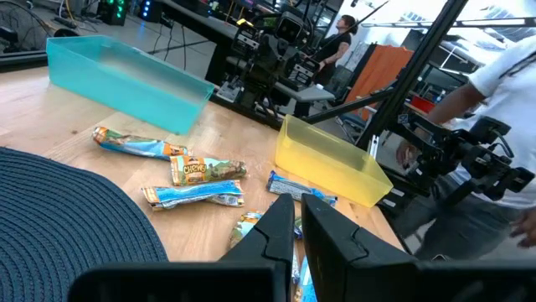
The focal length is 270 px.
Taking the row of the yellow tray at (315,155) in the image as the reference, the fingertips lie below it.
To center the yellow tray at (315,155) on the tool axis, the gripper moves 0.078 m to the right and 0.132 m down.
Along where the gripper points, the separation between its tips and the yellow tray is 0.410 m.
